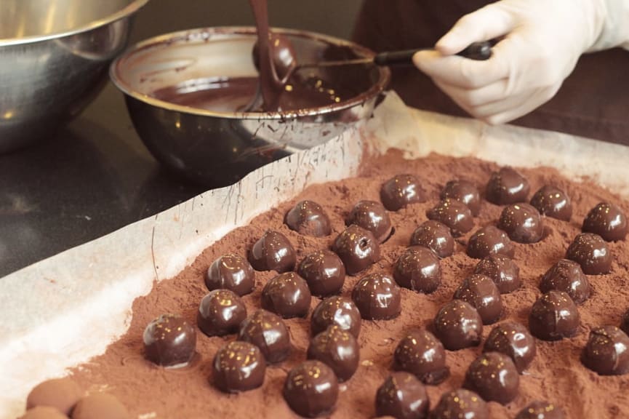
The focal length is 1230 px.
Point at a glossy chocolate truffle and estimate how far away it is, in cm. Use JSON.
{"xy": [169, 341], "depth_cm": 67.3}
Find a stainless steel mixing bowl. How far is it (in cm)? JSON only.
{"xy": [227, 129], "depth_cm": 81.4}
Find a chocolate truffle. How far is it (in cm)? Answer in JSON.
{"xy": [422, 356], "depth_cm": 66.8}
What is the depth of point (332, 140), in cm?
86.9
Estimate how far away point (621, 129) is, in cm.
89.9
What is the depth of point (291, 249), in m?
0.771
